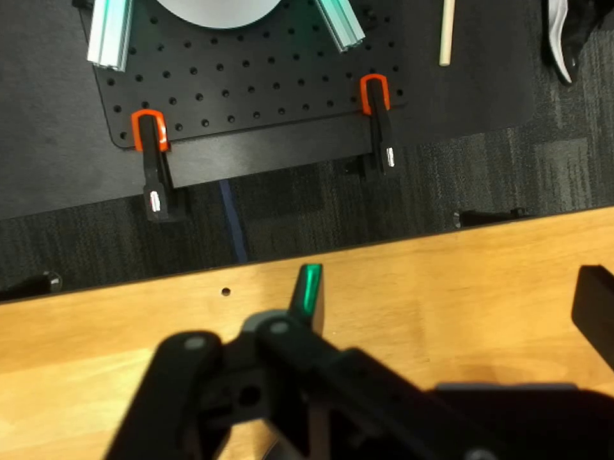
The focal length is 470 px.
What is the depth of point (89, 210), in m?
1.316
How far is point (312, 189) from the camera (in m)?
1.430
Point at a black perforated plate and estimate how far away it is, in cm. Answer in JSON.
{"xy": [258, 75], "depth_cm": 47.7}
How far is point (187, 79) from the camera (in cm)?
46.4
